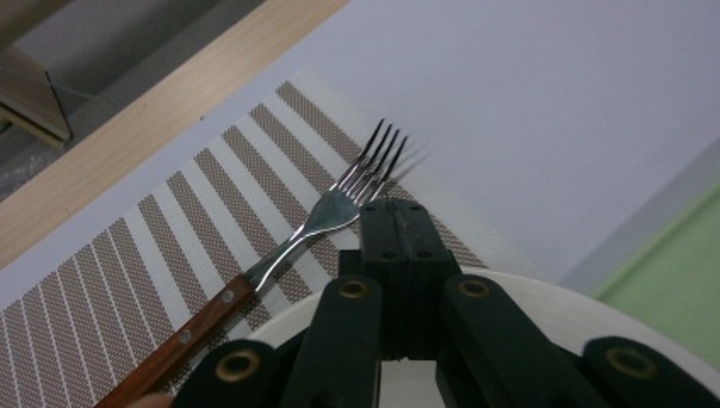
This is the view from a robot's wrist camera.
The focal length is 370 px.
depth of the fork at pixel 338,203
Maybe 0.201m.
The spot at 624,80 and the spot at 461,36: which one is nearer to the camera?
The spot at 624,80 is closer.
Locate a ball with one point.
I can't find the ball in this picture.
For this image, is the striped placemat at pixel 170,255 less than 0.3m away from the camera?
Yep.
